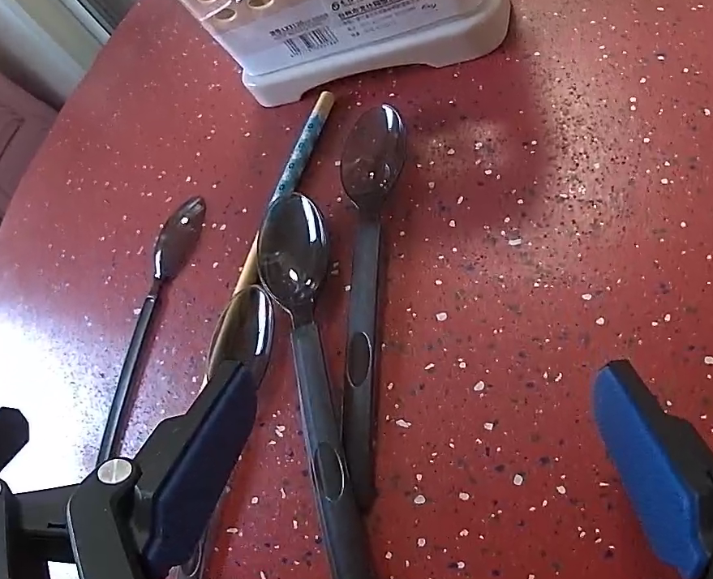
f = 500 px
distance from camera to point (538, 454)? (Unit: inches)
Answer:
5.6 inches.
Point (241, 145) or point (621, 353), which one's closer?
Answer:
Point (621, 353).
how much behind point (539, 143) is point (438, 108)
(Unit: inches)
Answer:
1.3 inches.
